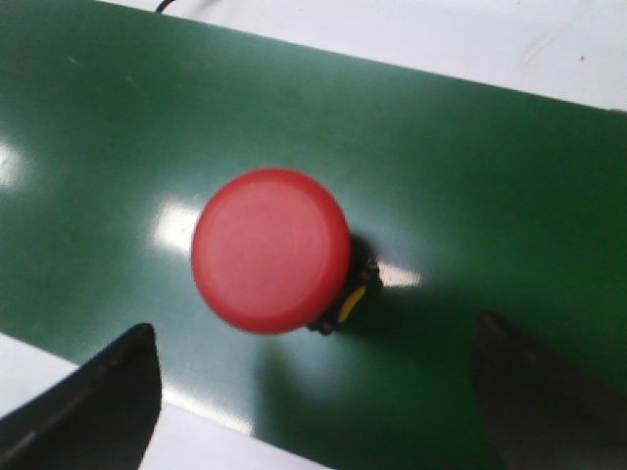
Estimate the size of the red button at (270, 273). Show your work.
Physical size ~ 3.5 cm
Endpoints: (270, 168), (270, 332)
Apparent size = 332 - 168 = 164 px
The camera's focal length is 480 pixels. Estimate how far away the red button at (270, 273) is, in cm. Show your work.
Distance from the camera = focal length * physical size / apparent size = 480 * 3.5 / 164 = 10.2 cm
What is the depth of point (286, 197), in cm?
10.2
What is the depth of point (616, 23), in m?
0.248
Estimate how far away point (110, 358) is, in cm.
9.6
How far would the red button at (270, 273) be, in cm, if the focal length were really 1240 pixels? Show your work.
Distance from the camera = focal length * physical size / apparent size = 1240 * 3.5 / 164 = 26.5 cm
